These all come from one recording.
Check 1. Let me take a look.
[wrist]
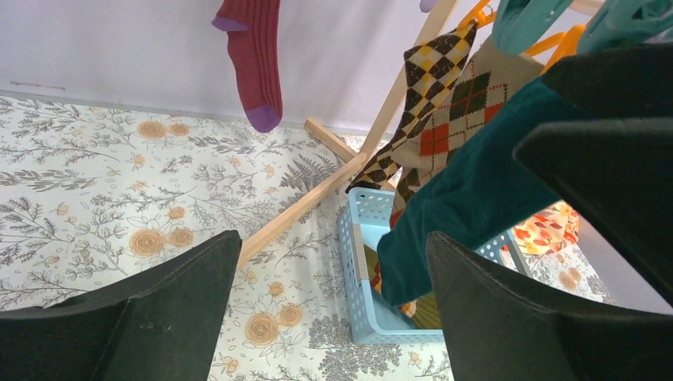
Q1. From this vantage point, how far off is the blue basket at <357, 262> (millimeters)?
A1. 439 mm

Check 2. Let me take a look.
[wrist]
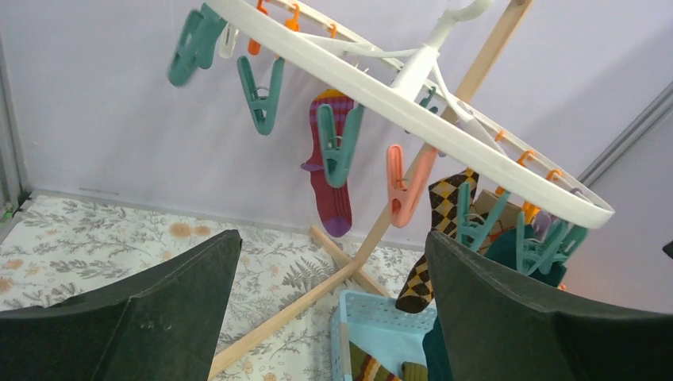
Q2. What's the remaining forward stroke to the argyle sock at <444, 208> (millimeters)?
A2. 226 mm

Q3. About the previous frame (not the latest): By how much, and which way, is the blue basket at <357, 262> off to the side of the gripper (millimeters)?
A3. right by 27 mm

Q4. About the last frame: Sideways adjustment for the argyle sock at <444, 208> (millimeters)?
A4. right by 159 mm

